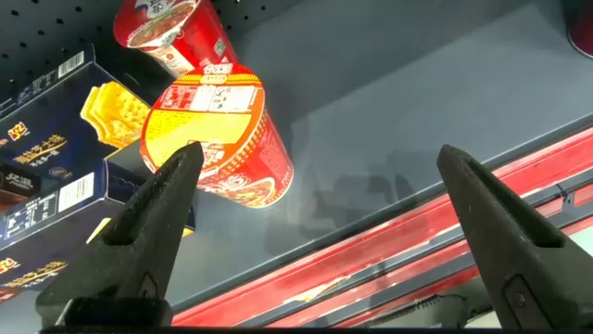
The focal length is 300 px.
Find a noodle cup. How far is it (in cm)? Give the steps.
Pixel: (171, 28)
Opposite edges: (116, 38), (228, 38)
Apparent span = 228 − 116 = 112 px
Actual span ≈ 10.6 cm
Distance = focal length × actual span ÷ apparent span = 300 × 10.6 ÷ 112 = 28.4 cm
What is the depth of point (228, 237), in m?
0.281
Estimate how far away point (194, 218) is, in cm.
29.9
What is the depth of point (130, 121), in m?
0.345
